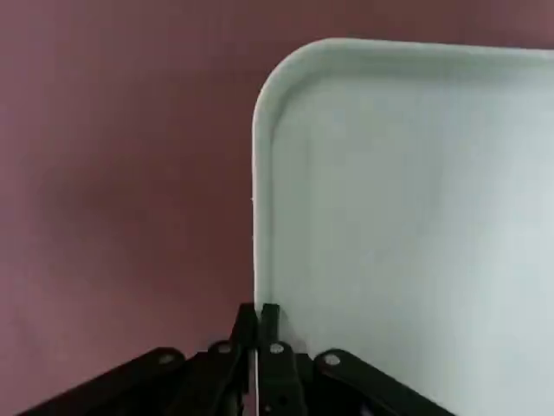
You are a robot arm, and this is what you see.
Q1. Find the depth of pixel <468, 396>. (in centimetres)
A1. Somewhere near 16.7 cm.

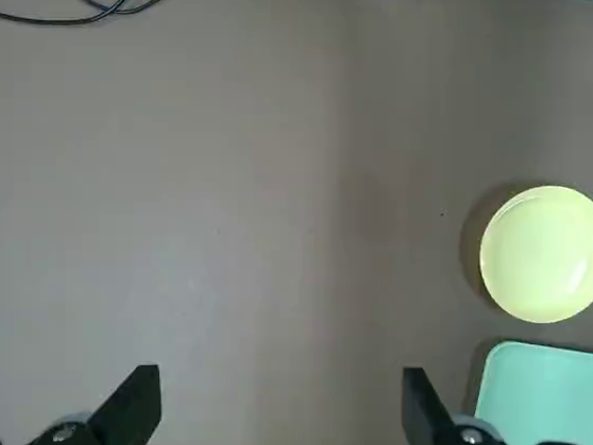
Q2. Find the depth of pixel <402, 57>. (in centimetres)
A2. Somewhere near 54.1 cm.

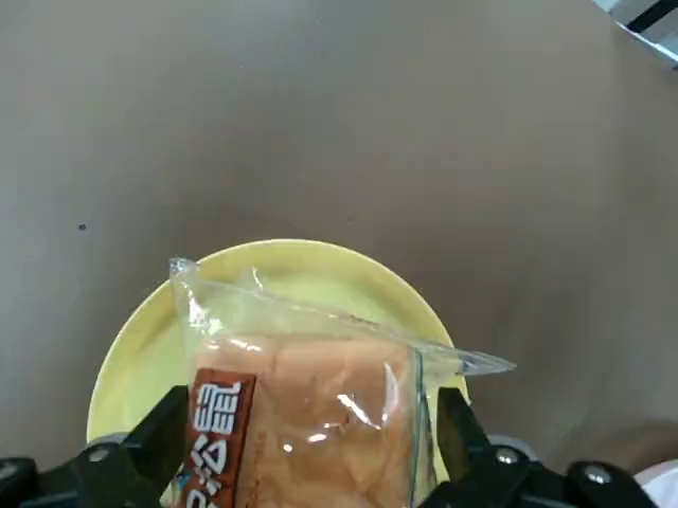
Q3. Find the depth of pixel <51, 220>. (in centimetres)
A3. Somewhere near 20.9 cm.

